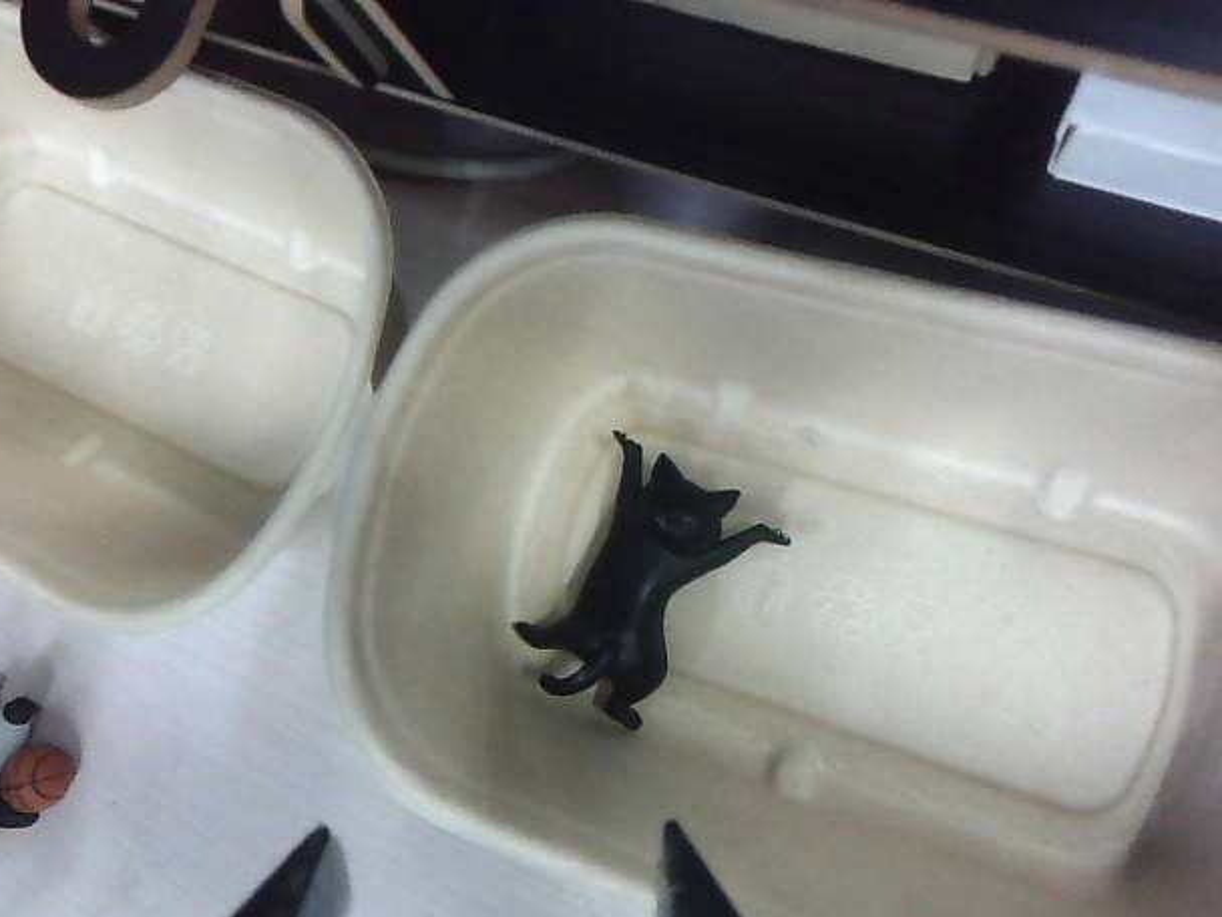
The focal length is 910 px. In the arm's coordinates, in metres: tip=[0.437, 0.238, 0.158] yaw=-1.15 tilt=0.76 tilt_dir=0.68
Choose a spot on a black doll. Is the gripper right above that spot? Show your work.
Black doll: pixel (642, 584)
Going straight down, the gripper lands at: (673, 740)
Offset right in the image ≈ -0.005 m
Offset up in the image ≈ 0.032 m
Image right, in the arm's axes = (cos(yaw), sin(yaw)) = (cos(-1.15), sin(-1.15)) = (0.408, -0.913)
Image up, in the arm's axes = (-sin(yaw), cos(yaw)) = (0.913, 0.408)
Move = offset right × image right + offset up × image up = -0.005 × (0.408, -0.913) + 0.032 × (0.913, 0.408) = (0.027, 0.018) m
Goal = tip + move = (0.437, 0.238) + (0.027, 0.018) = (0.464, 0.256) m
Length of the move = √(0.027² + 0.018²) = 0.032 m
Lined up (within 0.02 m)? 0.032 ≥ 0.02, so no
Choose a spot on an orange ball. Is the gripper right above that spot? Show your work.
Orange ball: pixel (39, 779)
Going straight down, the gripper lands at: (673, 740)
Offset right in the image ≈ -0.158 m
Offset up in the image ≈ -0.016 m
Image right, in the arm's axes = (cos(yaw), sin(yaw)) = (cos(-1.15), sin(-1.15)) = (0.408, -0.913)
Image up, in the arm's axes = (-sin(yaw), cos(yaw)) = (0.913, 0.408)
Move = offset right × image right + offset up × image up = -0.158 × (0.408, -0.913) + (-0.016) × (0.913, 0.408) = (-0.079, 0.138) m
Goal = tip + move = (0.437, 0.238) + (-0.079, 0.138) = (0.358, 0.376) m
Length of the move = √((-0.079)² + 0.138²) = 0.159 m
Lined up (within 0.02 m)? 0.159 ≥ 0.02, so no
